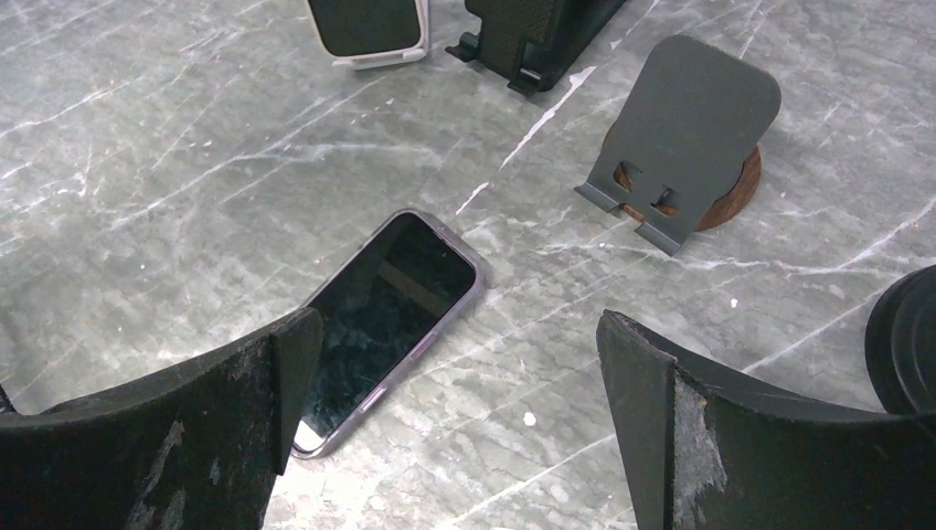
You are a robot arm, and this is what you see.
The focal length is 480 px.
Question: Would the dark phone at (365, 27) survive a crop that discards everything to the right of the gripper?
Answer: Yes.

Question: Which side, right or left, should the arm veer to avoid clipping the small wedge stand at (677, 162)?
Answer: Left.

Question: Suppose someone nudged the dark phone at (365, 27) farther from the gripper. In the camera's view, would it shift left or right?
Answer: Left.

